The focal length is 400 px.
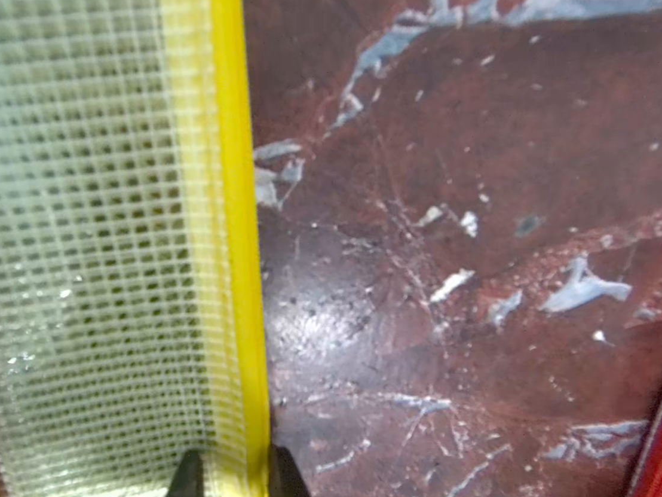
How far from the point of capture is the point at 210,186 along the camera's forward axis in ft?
0.233

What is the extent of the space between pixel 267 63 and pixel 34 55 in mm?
39

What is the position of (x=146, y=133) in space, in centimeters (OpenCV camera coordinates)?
(-3.2, -1.9, 6.3)

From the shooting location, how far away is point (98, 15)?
0.055 meters

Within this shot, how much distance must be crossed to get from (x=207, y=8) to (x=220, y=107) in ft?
0.048

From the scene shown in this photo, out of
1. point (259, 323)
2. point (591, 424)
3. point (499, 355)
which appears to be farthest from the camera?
point (591, 424)

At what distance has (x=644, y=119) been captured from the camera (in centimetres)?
10.8

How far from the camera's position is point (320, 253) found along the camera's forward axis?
0.288ft

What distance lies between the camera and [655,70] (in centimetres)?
10.4

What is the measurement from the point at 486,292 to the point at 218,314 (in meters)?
0.066

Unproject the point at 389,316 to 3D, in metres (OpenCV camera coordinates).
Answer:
(0.012, 0.015, 0.101)

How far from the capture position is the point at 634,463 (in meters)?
0.159

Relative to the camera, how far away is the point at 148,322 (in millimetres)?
75

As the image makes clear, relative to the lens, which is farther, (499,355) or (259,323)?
(499,355)

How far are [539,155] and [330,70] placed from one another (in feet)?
0.171

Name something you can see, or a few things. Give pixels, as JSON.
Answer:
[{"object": "yellow mesh document bag", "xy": [47, 191]}]

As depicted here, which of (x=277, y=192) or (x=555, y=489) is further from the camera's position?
(x=555, y=489)

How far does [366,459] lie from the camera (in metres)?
0.115
